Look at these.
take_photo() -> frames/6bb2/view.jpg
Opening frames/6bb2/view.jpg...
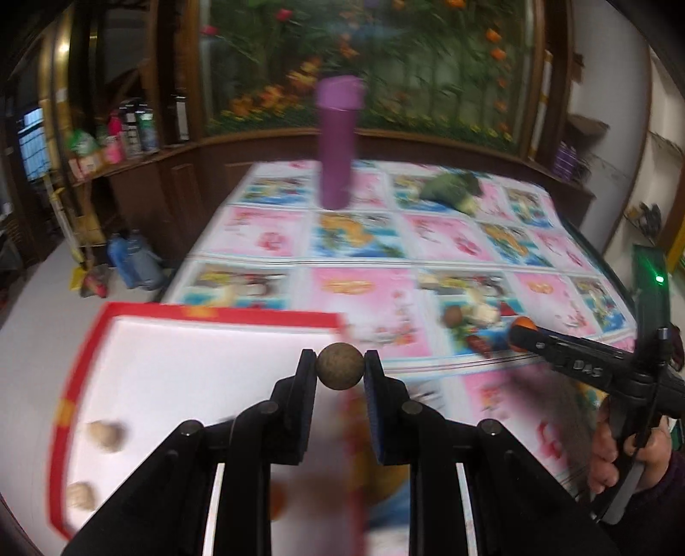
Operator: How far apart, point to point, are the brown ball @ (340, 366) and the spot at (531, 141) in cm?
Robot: 168.1
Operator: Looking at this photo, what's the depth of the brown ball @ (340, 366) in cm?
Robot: 11.1
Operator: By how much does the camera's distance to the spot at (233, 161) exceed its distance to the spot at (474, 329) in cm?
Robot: 91.9
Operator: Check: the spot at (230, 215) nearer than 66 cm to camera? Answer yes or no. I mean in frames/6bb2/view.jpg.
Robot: Yes.
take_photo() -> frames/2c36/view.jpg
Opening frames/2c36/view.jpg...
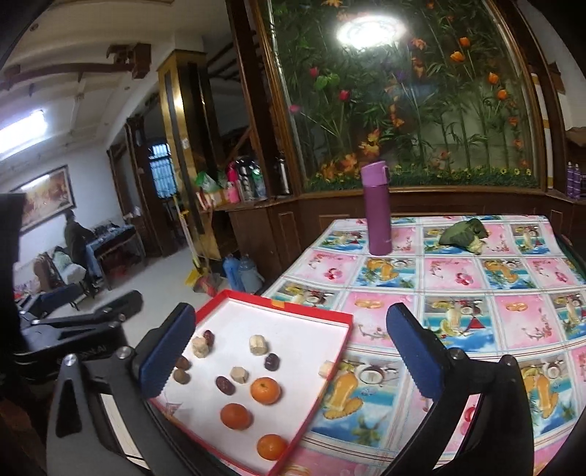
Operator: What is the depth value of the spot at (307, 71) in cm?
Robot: 124.0
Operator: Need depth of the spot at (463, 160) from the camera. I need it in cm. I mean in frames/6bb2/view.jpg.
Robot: 114.6
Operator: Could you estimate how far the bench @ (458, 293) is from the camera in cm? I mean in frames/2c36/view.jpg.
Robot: 31.8
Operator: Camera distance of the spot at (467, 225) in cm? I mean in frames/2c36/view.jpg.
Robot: 42.9
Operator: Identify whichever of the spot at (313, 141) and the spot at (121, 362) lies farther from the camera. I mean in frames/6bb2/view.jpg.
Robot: spot at (313, 141)
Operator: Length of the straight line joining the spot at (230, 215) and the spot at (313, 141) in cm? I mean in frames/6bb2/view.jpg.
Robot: 93.9
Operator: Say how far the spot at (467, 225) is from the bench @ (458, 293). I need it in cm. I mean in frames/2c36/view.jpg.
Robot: 21.8
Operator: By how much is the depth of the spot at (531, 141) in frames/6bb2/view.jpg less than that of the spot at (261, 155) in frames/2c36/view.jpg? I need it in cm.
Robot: 60.0
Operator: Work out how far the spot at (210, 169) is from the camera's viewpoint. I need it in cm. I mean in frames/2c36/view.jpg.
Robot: 214.0
